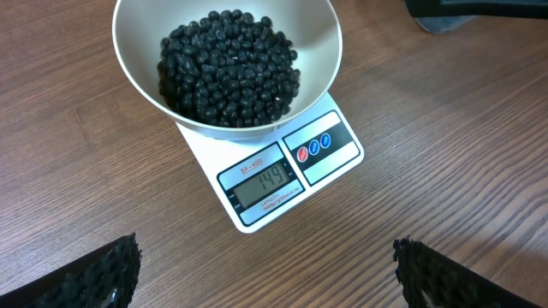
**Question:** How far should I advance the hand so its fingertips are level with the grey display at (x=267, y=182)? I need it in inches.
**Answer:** About 6.1 inches.

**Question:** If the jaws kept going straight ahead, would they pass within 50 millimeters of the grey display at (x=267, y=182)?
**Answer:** Nope.

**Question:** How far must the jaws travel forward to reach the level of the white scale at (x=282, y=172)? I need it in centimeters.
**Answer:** About 16.3 centimeters.

